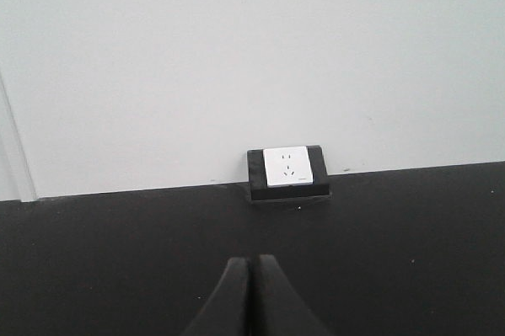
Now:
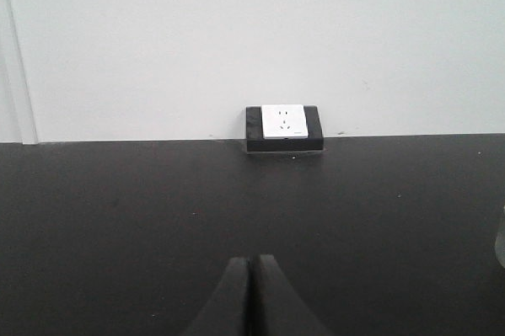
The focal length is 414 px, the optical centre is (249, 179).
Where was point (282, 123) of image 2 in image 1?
[286, 169]
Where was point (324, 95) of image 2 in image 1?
[327, 134]
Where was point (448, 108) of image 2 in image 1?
[458, 138]
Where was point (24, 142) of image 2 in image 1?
[23, 200]
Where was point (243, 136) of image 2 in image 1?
[246, 180]
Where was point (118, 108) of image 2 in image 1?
[116, 159]
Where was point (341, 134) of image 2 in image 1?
[346, 171]
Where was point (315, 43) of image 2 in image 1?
[316, 83]
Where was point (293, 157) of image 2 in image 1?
[299, 204]
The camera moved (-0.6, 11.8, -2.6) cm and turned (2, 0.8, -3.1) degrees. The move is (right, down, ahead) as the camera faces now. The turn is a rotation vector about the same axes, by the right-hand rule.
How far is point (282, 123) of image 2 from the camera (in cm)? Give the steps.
Same point in image 1: (286, 169)
Lens distortion: small
Without the rotation = (286, 169) rotated by (-2, -0.8, 3.1) degrees = (280, 185)
Shift in y = 185 − 123 = 62 px
Pixels from centre = 185 − 179 = 6 px
Depth = (focal length × move down − pixels from centre × move ahead) ÷ shift = (414 × 11.8 − 6 × (-2.6)) ÷ 62 = (4885.2 − (-15.6)) ÷ 62 = 4900.8 ÷ 62 = 79.0 cm
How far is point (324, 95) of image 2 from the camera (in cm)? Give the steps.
Same point in image 1: (327, 134)
Lens distortion: small
Without the rotation = (327, 134) rotated by (-2, -0.8, 3.1) degrees = (323, 153)
Shift in y = 153 − 95 = 58 px
Pixels from centre = 153 − 179 = -26 px
Depth = (focal length × move down − pixels from centre × move ahead) ÷ shift = (414 × 11.8 − (-26) × (-2.6)) ÷ 58 = (4885.2 − 67.6) ÷ 58 = 4817.6 ÷ 58 = 83.1 cm
